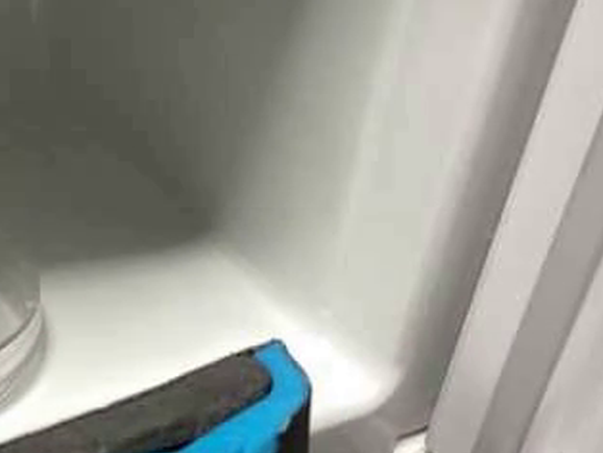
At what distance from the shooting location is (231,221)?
32.2cm

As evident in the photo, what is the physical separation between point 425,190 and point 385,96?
2.9 cm

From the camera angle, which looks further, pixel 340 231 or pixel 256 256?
pixel 256 256

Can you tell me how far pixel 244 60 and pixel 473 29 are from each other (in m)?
0.105

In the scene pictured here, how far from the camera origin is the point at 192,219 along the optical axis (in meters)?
0.345

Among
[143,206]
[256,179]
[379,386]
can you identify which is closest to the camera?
[379,386]

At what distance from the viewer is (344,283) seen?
27.0 cm

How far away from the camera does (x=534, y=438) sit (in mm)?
221

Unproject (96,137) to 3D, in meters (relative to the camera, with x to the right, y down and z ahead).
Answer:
(-0.098, -0.043, 0.409)

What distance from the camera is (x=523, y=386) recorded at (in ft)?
0.750

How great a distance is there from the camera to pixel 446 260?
0.790 feet

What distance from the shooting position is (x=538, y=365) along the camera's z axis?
0.223 meters

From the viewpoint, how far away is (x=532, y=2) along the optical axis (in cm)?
20.7

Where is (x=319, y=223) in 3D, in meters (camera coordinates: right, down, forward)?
(0.006, -0.001, 0.277)

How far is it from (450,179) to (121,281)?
0.413 feet

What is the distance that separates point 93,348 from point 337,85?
10.8 cm

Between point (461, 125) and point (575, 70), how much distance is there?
0.030 meters

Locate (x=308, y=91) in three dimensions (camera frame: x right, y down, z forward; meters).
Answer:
(0.002, -0.042, 0.273)

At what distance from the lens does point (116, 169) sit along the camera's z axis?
381 millimetres

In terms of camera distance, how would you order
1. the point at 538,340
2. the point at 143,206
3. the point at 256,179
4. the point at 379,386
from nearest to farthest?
the point at 538,340
the point at 379,386
the point at 256,179
the point at 143,206

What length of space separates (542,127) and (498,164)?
0.016 m

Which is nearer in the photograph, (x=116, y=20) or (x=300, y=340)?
(x=300, y=340)

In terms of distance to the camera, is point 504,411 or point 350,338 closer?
point 504,411
